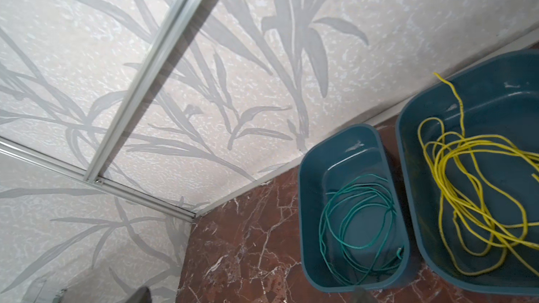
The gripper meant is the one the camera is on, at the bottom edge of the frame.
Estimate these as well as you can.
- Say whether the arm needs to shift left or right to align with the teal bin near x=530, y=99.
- Right.
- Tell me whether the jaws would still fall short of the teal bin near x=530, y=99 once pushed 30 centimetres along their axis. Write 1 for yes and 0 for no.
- 0
